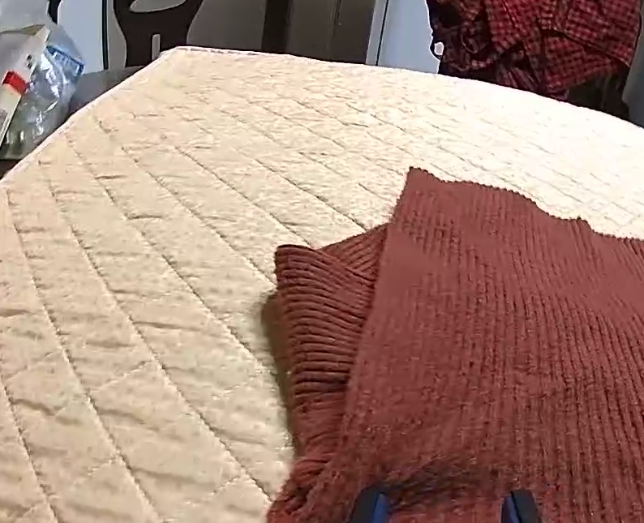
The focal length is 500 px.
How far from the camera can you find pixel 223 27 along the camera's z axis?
0.743 m

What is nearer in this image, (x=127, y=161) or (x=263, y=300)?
(x=263, y=300)

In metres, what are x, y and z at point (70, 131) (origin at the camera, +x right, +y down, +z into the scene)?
(-0.211, -0.115, 0.370)

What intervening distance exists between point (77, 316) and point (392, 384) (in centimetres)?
14.0

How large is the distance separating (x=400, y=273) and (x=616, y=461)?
0.354 ft

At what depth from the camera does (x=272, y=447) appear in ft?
0.503

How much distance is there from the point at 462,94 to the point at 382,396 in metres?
0.431

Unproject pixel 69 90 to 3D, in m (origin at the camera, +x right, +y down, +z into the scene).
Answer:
(-0.244, -0.171, 0.416)

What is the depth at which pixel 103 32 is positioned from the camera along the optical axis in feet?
3.418

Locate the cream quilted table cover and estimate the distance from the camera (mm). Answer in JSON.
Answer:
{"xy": [81, 384], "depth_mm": 171}

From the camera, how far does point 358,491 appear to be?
12.2 centimetres

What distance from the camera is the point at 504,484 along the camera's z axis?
4.83 inches

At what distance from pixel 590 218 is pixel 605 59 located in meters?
0.912

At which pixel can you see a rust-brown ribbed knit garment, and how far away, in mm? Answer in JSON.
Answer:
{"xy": [576, 376], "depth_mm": 153}

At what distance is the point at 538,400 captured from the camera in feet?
0.477

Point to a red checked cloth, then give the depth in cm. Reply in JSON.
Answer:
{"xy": [535, 19], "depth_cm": 95.6}

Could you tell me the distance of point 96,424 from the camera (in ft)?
0.515

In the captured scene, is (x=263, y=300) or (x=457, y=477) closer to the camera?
(x=457, y=477)

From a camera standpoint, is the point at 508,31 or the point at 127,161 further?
the point at 508,31

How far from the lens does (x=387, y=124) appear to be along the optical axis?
0.394 m
